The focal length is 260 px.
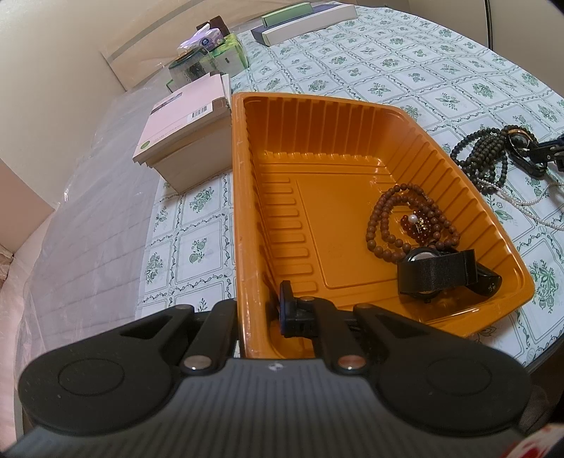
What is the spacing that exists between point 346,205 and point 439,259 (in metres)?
0.111

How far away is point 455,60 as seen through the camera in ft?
1.236

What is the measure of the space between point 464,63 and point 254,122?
1.609 feet

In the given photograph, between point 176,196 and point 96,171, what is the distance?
57.2 centimetres

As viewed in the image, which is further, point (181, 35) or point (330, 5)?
point (181, 35)

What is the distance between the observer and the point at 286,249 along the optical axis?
0.671 feet

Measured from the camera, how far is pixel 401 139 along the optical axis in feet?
0.897

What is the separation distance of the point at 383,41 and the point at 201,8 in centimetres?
149.1

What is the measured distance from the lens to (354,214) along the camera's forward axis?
238mm

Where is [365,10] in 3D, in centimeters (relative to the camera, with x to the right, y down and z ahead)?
(35.8, -85.2, 73.7)

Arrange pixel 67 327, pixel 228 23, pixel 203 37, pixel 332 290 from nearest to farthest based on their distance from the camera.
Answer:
pixel 332 290 < pixel 67 327 < pixel 203 37 < pixel 228 23

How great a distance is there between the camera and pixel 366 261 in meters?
0.204

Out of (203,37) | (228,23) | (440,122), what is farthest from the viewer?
(228,23)

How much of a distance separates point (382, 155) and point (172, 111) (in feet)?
1.176

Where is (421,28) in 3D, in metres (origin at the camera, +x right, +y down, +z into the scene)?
(0.432, -0.581, 0.521)

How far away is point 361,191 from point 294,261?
0.117 metres

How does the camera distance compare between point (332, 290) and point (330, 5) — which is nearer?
point (332, 290)

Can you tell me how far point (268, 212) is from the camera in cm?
22.8

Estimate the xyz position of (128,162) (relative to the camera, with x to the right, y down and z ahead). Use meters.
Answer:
(-0.414, -0.170, 0.638)

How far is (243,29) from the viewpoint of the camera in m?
1.206

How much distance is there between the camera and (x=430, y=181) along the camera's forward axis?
0.763 feet

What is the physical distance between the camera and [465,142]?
26.4cm
